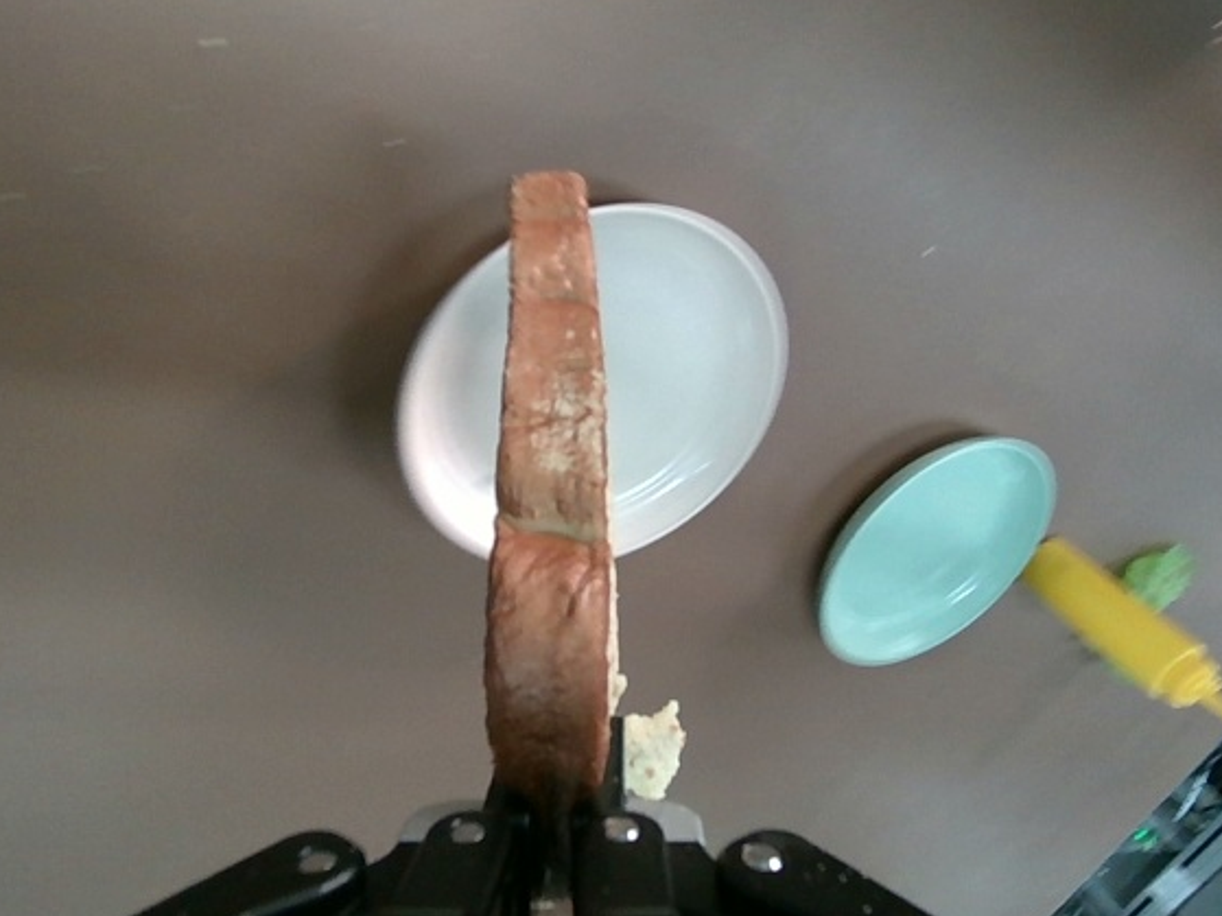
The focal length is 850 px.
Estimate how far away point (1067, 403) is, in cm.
62.6
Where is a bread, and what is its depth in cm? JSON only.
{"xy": [549, 648], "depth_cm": 11.7}
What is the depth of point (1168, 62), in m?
0.490
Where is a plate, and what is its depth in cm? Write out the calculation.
Position in the image: (952, 527)
Opposite edges: (831, 650), (1035, 446)
Apparent size = √((1035 − 831)² + (650 − 446)²) = 288 px
Actual size ≈ 20.9 cm
Distance from the camera = focal length × actual size / apparent size = 850 × 20.9 / 288 = 61.7 cm
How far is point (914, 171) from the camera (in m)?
0.456
